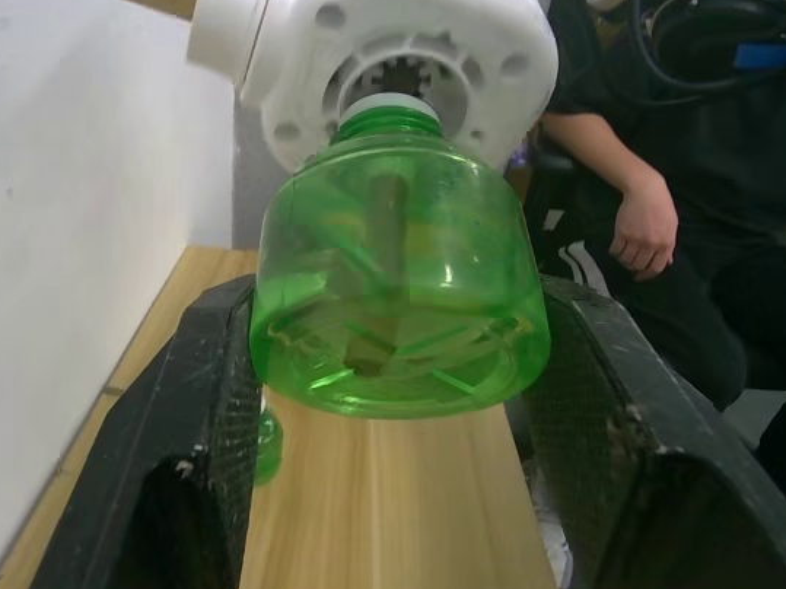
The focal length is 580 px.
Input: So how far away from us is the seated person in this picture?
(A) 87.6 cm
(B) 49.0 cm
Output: A
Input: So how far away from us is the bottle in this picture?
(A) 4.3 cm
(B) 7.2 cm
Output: B
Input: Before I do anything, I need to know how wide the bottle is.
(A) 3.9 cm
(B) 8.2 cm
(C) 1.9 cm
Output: A
